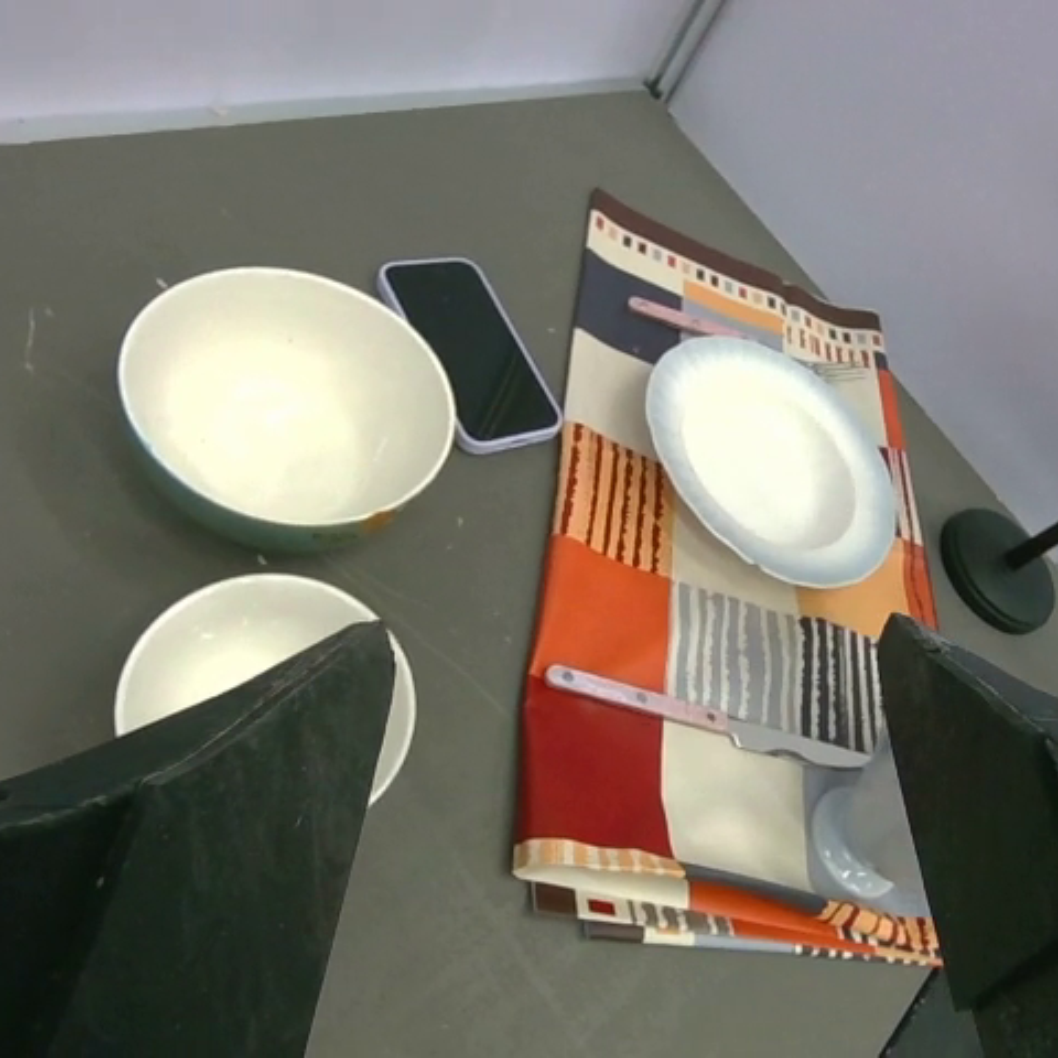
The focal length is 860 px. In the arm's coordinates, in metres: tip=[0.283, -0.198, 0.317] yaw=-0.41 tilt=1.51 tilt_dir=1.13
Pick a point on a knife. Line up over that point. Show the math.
Knife: at (671, 713)
Where the gripper would land: (339, 944)
Error right in the picture ≈ 0.161 m
Error up in the picture ≈ 0.137 m
Picture right, in the arm's axes = (cos(yaw), sin(yaw)) = (cos(-0.41), sin(-0.41)) = (0.917, -0.399)
Picture up, in the arm's axes = (-sin(yaw), cos(yaw)) = (0.399, 0.917)
Move = error right × picture right + error up × picture up = 0.161 × (0.917, -0.399) + 0.137 × (0.399, 0.917) = (0.202, 0.061) m
Goal = tip + move = (0.283, -0.198) + (0.202, 0.061) = (0.485, -0.137) m
Distance to move = √(0.202² + 0.061²) = 0.211 m
Lined up before moving (within 0.02 m)? 0.211 ≥ 0.02, so no
